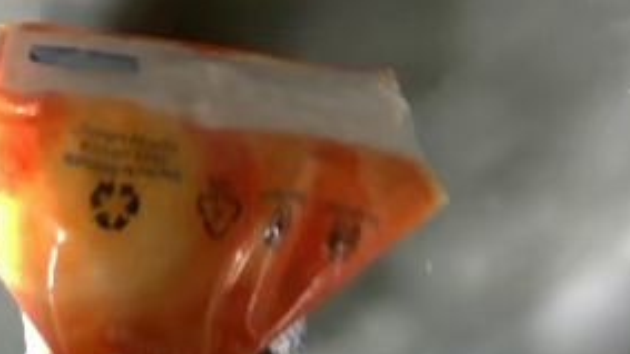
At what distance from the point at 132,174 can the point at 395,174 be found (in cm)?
2.8

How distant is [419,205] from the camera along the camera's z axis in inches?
3.23

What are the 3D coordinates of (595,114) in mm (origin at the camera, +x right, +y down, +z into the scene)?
(45, -11, 129)

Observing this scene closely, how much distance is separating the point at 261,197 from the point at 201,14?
0.153 ft

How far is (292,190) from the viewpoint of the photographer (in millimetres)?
73

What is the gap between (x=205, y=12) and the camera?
107mm

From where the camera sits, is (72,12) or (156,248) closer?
(156,248)

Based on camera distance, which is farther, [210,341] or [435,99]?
[435,99]

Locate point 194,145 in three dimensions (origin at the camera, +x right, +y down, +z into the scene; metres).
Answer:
(-0.012, -0.003, 0.069)

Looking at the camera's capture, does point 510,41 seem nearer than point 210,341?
No

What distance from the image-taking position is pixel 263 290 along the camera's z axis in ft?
0.236

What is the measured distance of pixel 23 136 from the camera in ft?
0.218

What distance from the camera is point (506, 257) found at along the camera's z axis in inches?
5.45

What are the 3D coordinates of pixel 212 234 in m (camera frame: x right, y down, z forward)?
(-0.010, 0.005, 0.068)

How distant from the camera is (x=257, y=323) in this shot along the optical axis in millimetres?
72

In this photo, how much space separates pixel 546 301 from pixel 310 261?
0.081 metres

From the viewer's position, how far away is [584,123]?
12.9 cm

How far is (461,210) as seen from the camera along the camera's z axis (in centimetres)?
13.2

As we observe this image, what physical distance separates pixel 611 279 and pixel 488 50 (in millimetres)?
50

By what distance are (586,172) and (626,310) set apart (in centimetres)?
2.7
